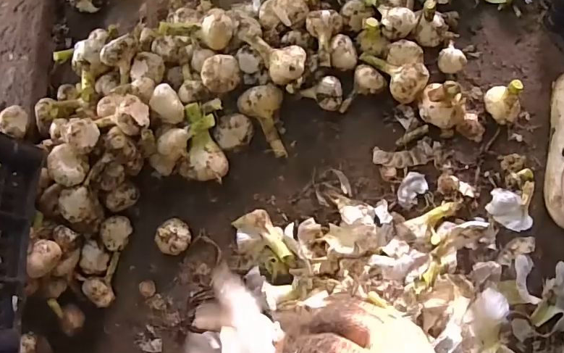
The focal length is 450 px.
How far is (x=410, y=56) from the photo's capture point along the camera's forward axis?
2.050 feet

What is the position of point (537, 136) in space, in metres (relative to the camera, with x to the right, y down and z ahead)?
(0.391, -0.080, 0.611)

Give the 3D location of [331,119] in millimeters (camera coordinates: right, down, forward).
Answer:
(73, -87, 668)

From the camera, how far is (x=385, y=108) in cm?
65.4

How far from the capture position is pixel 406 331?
0.812 feet

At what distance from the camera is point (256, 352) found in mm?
238

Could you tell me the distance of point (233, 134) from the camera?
2.167 ft

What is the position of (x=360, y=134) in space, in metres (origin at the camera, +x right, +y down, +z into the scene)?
(0.114, -0.063, 0.651)

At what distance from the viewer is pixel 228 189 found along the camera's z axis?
673 millimetres

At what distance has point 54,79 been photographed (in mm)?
773

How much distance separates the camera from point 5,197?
0.524 metres

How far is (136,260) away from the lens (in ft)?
2.183

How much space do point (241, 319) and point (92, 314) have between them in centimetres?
52.7
